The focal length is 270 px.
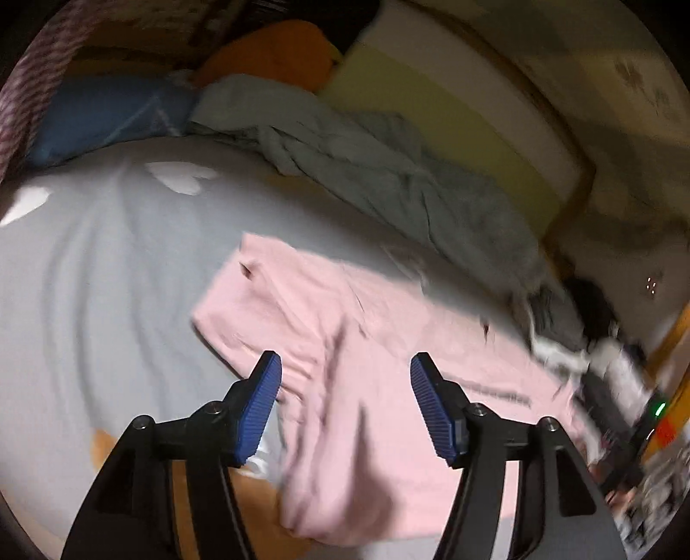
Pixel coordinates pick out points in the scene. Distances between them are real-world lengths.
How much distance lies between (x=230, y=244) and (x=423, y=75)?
3.619ft

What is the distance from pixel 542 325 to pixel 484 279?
0.222m

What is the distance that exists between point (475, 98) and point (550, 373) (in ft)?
3.677

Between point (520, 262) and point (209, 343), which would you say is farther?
point (520, 262)

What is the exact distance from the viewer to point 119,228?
6.65 inches

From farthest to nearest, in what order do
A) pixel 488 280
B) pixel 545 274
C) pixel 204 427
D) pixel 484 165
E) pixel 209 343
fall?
pixel 484 165 > pixel 545 274 > pixel 488 280 > pixel 209 343 > pixel 204 427

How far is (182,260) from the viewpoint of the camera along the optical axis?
0.196 m

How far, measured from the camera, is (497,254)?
0.739 metres

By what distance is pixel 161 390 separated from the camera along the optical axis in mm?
115

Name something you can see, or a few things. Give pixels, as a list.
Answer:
- orange pillow [276,52]
- blue pillow [104,116]
- light grey bed sheet [86,280]

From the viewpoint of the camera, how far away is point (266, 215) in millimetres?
342

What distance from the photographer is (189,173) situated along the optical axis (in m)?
0.320

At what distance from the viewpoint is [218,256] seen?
0.226 m

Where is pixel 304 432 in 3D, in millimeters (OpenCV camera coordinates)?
(-25, 90, 146)

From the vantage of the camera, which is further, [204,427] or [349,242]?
[349,242]

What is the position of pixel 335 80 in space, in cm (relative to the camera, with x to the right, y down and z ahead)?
(-3.5, -83.3, 82.5)

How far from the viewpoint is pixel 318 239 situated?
0.368 metres

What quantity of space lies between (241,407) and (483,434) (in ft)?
0.243
